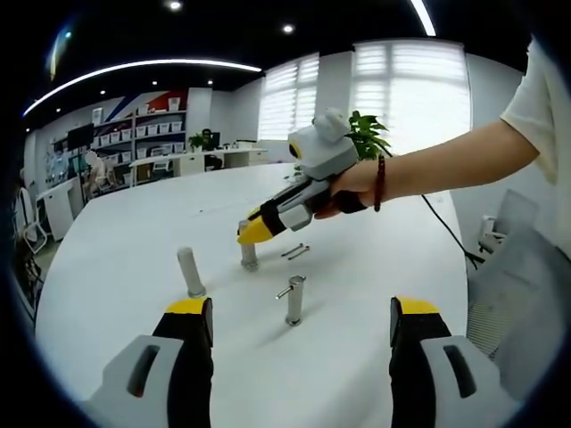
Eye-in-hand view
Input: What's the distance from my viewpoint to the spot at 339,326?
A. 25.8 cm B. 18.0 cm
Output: B.
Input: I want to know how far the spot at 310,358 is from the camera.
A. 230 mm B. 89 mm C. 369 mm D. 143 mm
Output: D.
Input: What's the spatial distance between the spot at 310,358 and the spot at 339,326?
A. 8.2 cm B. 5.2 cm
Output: B.
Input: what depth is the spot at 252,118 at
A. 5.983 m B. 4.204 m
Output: B.
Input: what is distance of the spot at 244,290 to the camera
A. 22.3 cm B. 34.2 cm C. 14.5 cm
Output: A.
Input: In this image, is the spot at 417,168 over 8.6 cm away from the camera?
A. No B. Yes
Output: B.
